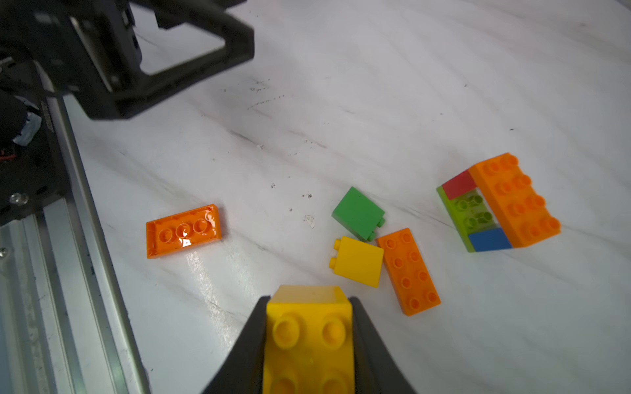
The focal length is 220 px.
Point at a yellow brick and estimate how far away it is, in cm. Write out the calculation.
Pixel: (307, 364)
Edges: (266, 339), (352, 339)
Apparent size = 352 − 266 = 86 px
Real size ≈ 2.9 cm
Depth = focal length × real size ÷ apparent size = 220 × 2.9 ÷ 86 = 7.4 cm
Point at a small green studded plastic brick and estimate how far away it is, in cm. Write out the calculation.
Pixel: (358, 214)
Edges: (348, 230), (371, 201)
Apparent size = √((371 − 348)² + (230 − 201)²) = 37 px
Real size ≈ 3.4 cm
Depth = focal length × real size ÷ apparent size = 220 × 3.4 ÷ 37 = 20.2 cm
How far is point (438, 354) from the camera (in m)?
0.19
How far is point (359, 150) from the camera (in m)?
0.25
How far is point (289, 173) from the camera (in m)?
0.24
